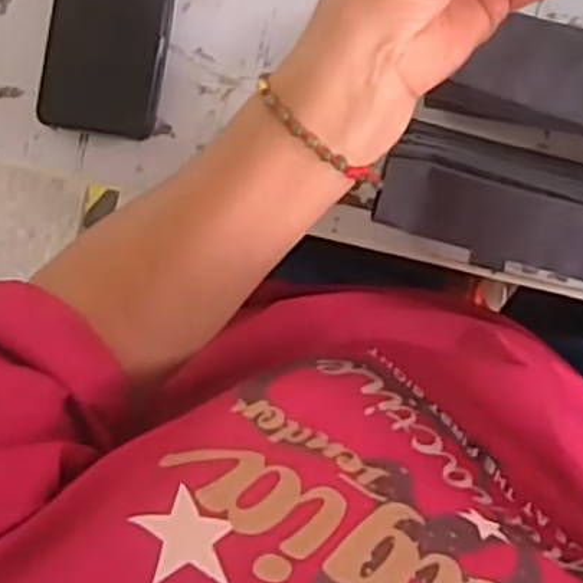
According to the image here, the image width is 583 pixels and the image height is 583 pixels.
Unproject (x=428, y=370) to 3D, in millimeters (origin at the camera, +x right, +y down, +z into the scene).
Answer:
(69, 39, 419)

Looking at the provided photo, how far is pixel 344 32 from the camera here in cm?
32.1

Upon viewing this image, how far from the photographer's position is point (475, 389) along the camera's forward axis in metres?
0.416

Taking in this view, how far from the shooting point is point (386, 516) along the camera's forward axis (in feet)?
0.979

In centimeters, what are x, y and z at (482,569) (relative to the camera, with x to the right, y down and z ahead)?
(6.7, 9.6, 29.8)

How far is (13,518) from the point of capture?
0.889 feet

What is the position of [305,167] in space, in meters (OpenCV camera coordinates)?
(0.006, -0.053, 0.342)

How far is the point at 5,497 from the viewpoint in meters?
0.274

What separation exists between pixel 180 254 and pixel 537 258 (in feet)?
0.712

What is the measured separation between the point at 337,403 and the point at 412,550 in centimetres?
7.7

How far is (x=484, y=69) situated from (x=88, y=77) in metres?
0.250

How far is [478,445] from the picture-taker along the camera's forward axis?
39.7 centimetres

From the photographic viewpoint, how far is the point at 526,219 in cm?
45.4

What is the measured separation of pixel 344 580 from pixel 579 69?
30.1cm

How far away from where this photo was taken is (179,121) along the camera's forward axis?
520 mm

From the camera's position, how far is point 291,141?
335 millimetres

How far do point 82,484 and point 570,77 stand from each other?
1.063 feet
